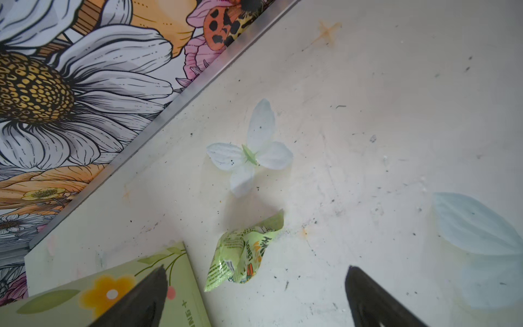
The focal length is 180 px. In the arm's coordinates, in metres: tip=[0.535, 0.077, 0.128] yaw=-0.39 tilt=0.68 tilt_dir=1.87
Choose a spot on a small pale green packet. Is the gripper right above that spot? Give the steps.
Small pale green packet: at (242, 245)
Spot straight below the gripper: (302, 227)
Offset right in the picture ~ -0.039 m
Offset up in the picture ~ -0.007 m
Picture right, in the arm's axes = (cos(yaw), sin(yaw)) = (cos(-0.39), sin(-0.39)) = (0.925, -0.380)
Picture up, in the arm's axes = (-sin(yaw), cos(yaw)) = (0.380, 0.925)
Move = offset right * picture right + offset up * picture up = -0.039 * (0.925, -0.380) + (-0.007) * (0.380, 0.925) = (-0.039, 0.008) m
Goal = tip + move = (0.535, 0.077) + (-0.039, 0.008) = (0.496, 0.085) m
Distance to move = sqrt((-0.039)**2 + 0.008**2) = 0.040 m
Lined up (within 0.02 m)? 0.040 >= 0.02, so no
